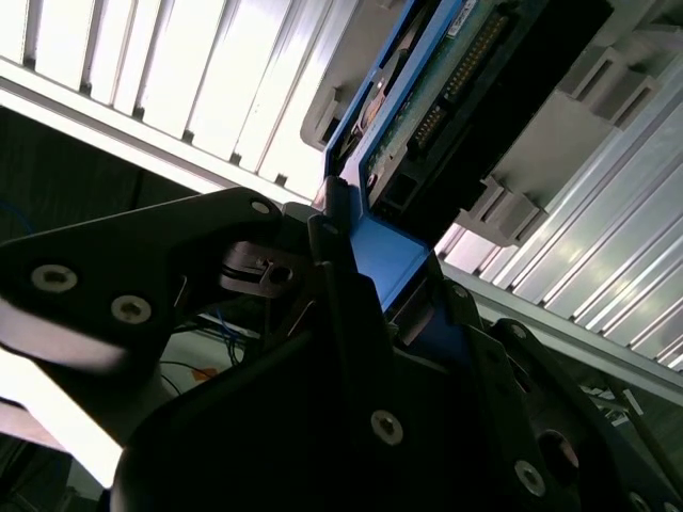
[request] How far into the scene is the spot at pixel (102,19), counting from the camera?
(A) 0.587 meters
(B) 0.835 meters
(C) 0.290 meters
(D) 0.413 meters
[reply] C
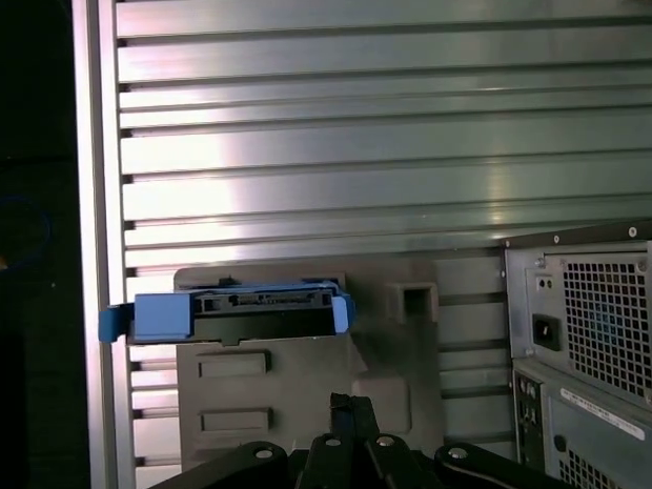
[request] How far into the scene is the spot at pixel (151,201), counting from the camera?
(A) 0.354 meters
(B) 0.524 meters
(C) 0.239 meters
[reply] A
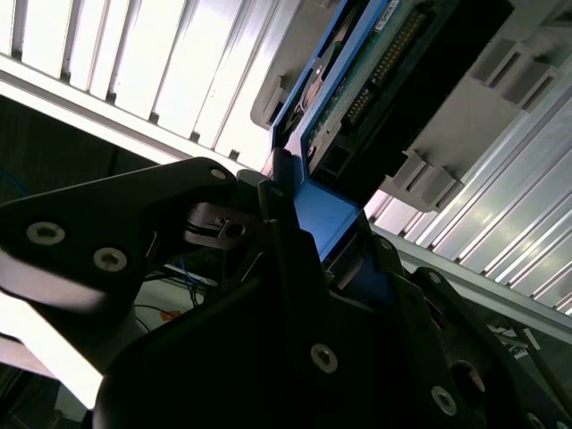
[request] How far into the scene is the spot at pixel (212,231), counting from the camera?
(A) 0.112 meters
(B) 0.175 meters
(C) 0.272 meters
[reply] A
